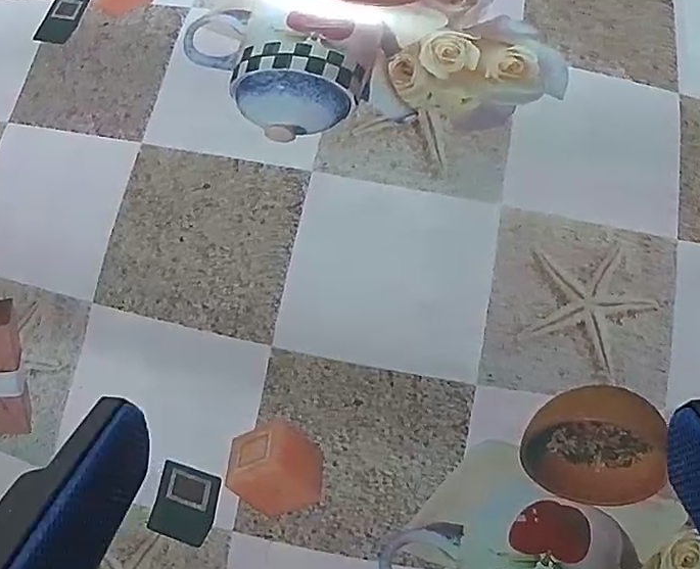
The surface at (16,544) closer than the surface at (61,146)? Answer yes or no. Yes
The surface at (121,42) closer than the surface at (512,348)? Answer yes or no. No
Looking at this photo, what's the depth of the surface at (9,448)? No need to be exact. The depth is 20 cm.
